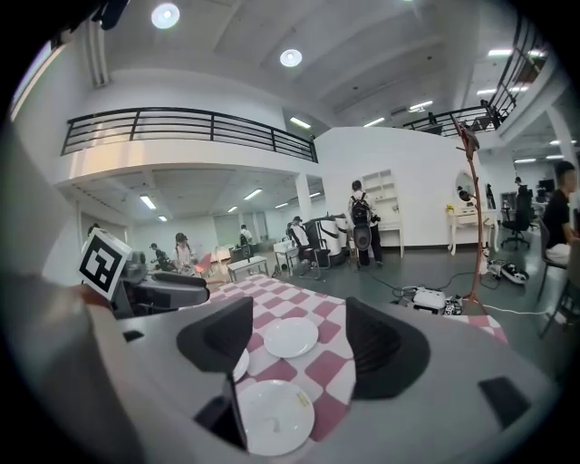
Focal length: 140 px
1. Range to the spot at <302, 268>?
3.11 m
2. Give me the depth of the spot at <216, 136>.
2.24 m
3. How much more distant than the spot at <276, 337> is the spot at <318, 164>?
3.72 m
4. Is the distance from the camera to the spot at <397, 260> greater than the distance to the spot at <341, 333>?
Yes
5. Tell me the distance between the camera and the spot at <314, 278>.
2.43 m
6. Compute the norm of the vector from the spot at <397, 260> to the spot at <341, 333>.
2.77 m
